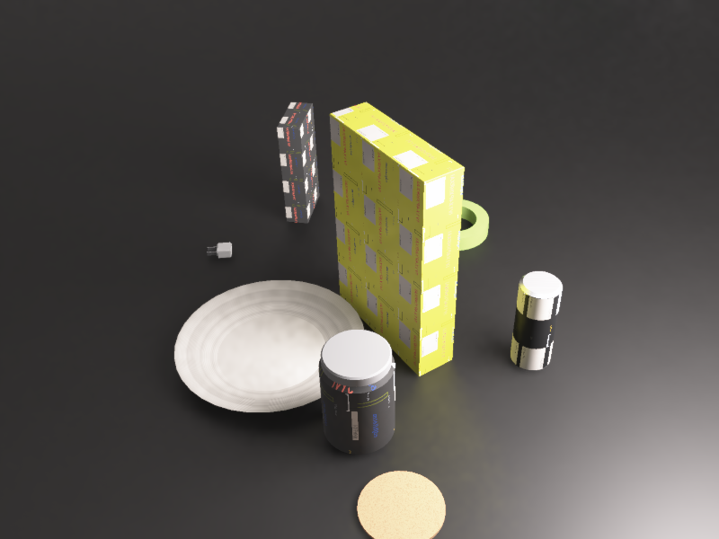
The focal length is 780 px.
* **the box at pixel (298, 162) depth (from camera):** 125.2 centimeters.
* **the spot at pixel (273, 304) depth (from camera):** 114.9 centimeters.
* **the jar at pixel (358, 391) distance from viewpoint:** 86.9 centimeters.
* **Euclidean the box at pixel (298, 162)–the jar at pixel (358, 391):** 50.0 centimeters.
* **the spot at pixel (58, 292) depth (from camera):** 120.1 centimeters.
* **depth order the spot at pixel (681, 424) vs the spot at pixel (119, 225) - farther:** The spot at pixel (119, 225).
